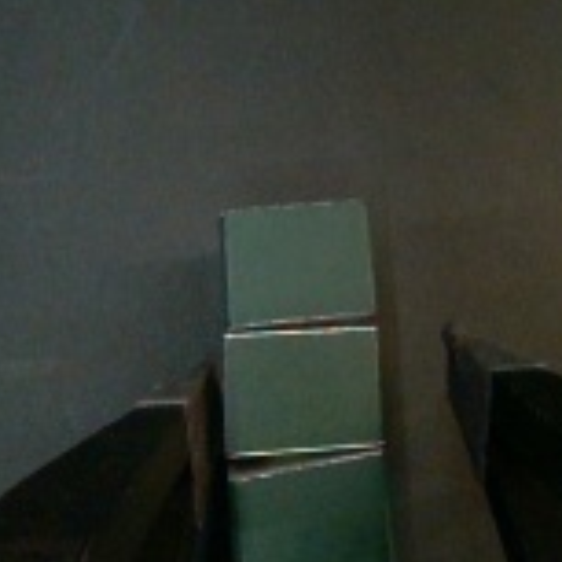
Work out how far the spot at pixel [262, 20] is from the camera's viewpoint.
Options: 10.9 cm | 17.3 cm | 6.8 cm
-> 17.3 cm
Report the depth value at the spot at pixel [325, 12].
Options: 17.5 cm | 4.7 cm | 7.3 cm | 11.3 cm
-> 17.5 cm
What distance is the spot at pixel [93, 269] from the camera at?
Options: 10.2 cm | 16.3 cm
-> 16.3 cm
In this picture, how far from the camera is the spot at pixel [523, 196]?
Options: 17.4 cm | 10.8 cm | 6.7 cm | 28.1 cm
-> 17.4 cm
